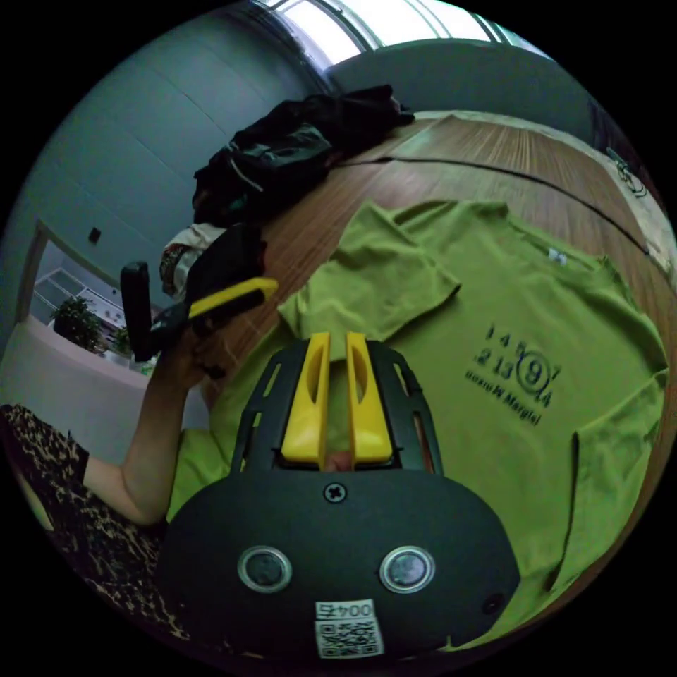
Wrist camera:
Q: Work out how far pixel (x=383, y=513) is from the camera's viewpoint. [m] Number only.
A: 0.039
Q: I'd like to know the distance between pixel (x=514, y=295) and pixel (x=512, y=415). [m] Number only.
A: 0.129
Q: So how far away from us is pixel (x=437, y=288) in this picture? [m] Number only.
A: 0.212
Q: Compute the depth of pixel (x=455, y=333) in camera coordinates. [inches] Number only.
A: 7.3
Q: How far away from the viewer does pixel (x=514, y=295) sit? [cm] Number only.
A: 16.5
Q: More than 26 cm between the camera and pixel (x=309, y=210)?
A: yes
